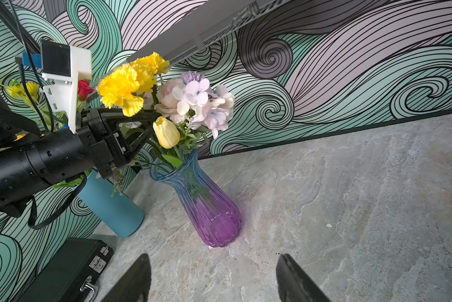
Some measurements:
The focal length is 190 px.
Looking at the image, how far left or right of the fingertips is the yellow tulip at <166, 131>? Left by 64 millimetres.
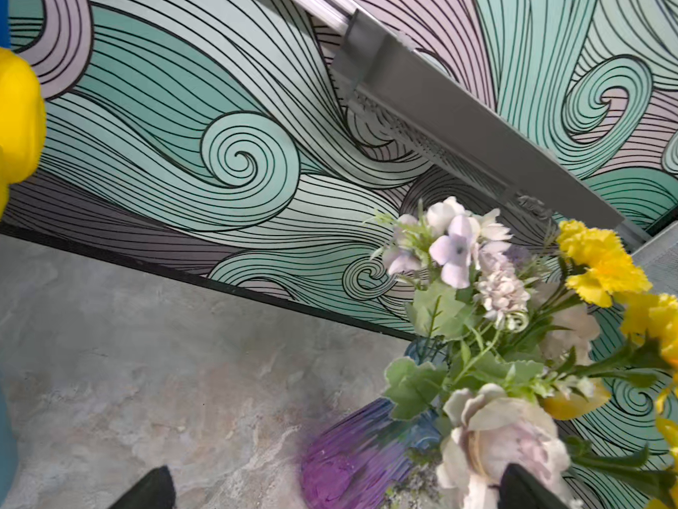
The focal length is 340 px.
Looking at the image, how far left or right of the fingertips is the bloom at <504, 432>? Right by 80 millimetres.
